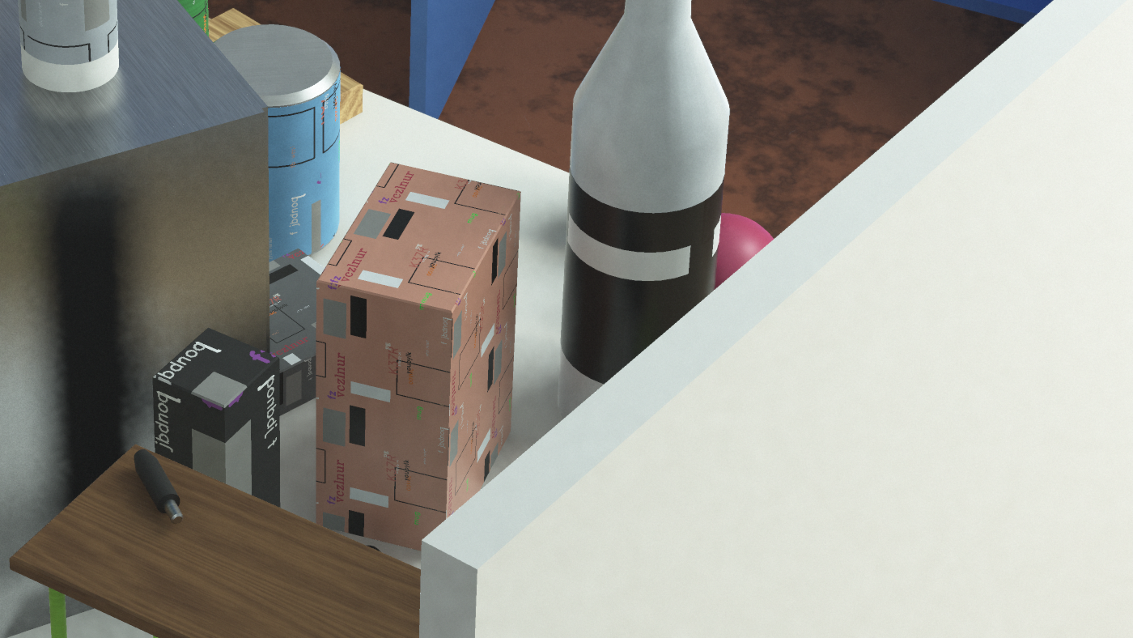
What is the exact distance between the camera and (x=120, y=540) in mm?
1560

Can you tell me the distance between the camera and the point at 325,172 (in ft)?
6.61

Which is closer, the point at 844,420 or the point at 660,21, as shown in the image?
the point at 844,420

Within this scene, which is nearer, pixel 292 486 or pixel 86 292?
pixel 86 292

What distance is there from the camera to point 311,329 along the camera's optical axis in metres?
1.95

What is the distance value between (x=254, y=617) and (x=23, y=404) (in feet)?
0.80

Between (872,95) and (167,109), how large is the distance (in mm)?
1678

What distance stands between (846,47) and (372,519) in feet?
5.20

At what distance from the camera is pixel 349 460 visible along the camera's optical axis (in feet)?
6.04

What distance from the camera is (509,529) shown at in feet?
3.60

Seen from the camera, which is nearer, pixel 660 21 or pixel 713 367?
pixel 713 367

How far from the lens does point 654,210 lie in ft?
6.02

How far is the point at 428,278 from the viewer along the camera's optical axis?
1785mm

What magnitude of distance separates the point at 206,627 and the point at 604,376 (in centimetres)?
42.7

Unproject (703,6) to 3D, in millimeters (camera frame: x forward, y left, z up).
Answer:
(3411, -123, 279)

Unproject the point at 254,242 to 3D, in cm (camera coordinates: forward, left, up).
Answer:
(173.9, 14.2, 3.5)

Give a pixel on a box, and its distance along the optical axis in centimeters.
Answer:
(415,354), 178.8 centimeters

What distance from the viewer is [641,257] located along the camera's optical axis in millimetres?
1853
